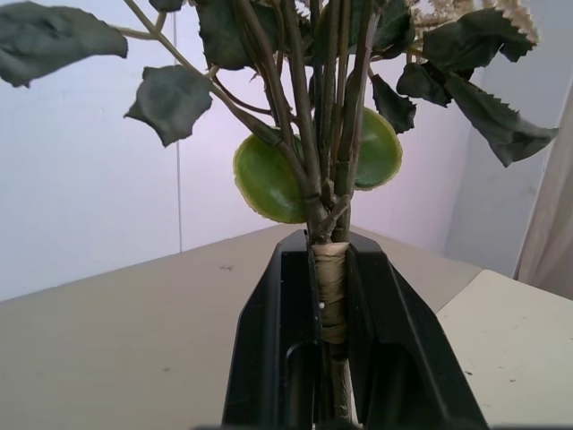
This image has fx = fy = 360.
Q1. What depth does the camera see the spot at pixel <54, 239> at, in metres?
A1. Close to 0.486 m.

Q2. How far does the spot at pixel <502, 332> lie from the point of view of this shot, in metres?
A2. 0.504 m or so.

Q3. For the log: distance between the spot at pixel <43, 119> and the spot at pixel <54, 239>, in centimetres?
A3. About 16.3 cm.

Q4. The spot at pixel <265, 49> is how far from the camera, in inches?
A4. The camera is 3.2 in from the spot at pixel <265, 49>.

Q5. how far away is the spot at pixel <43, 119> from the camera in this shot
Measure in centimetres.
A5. It's 43.7 cm away.

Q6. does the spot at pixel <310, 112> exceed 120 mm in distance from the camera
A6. no

